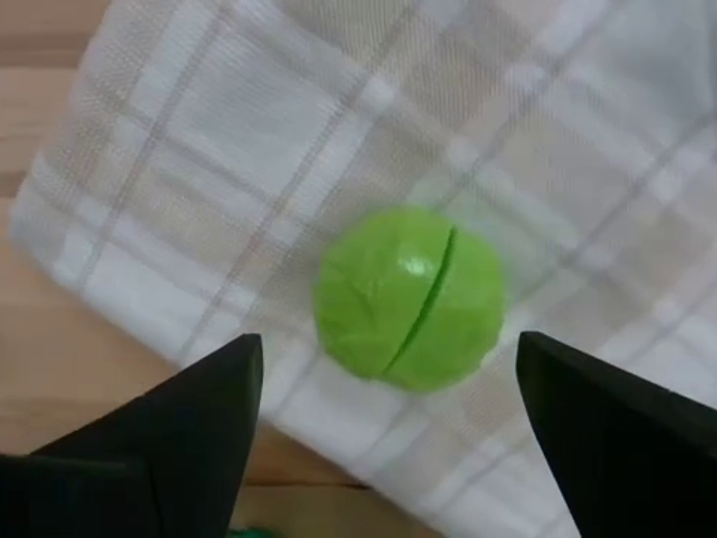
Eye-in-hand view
For alignment with the white checked cloth @ (640,166), would you move the gripper left or right? Use a full sentence.
Measured against the claw, the white checked cloth @ (640,166) lies right.

The round light-green toy fruit @ (411,296) sideways from the fingers: how far? [mm] No need to be exact. Use a full sentence.
I need to move sideways to line up with the round light-green toy fruit @ (411,296), and the move is 4 millimeters to the right.

Teleop check: in the wrist view, should I jog up or down to line up with the round light-green toy fruit @ (411,296), and how far? [mm] No need to be exact. Use a full sentence.
In the gripper's own frame, the round light-green toy fruit @ (411,296)'s up/down displacement from the approach line is 9 millimeters up.

How much more forward travel do the fingers need to be level with the round light-green toy fruit @ (411,296)? [mm] No need to be exact. Use a full sentence.
The round light-green toy fruit @ (411,296) lies ahead of the gripper tips, along the gripper axis, by 10 millimeters.

From the tips of the fingers, how far forward along the approach axis is the white checked cloth @ (640,166)? [mm] No need to be exact. Use a full sentence.
Counting only the direction the gripper points, the white checked cloth @ (640,166) is ahead of the jaw tips by 37 millimeters.

Should the gripper go up or down in the onboard camera view so it's aimed squarely at the white checked cloth @ (640,166)? Use a full sentence.
In the wrist camera frame, the gripper points at the white checked cloth @ (640,166) by going up.

